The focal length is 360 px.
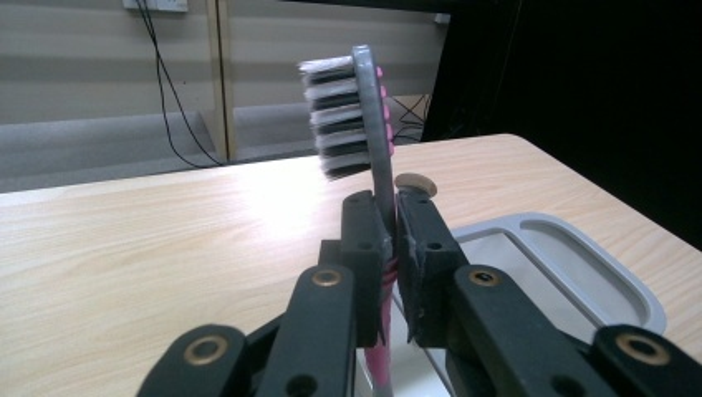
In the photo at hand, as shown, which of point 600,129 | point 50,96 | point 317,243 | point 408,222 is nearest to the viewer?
point 408,222

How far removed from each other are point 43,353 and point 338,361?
25.1 centimetres

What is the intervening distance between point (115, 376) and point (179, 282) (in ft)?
0.236

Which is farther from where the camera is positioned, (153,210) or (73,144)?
(73,144)

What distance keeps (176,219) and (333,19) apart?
128.6 centimetres

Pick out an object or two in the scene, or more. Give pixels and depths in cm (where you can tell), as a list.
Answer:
- pink toothbrush (371, 149)
- tub (580, 267): 18.4 cm

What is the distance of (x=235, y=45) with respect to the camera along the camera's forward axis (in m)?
1.289

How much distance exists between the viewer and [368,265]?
77mm

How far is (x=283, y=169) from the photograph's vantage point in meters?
0.401

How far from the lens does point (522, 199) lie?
0.419 meters

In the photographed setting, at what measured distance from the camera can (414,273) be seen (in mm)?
80

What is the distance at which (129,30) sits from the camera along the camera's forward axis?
1.105 m

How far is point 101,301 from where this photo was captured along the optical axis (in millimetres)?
243

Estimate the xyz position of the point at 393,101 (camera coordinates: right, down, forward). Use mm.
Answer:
(240, -556, 2056)

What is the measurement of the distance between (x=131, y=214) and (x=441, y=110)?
1260 mm

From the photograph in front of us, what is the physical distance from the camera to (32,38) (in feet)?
3.353

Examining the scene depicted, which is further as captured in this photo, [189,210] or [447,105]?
[447,105]

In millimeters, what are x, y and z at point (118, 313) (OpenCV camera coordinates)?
(-156, 77, 238)
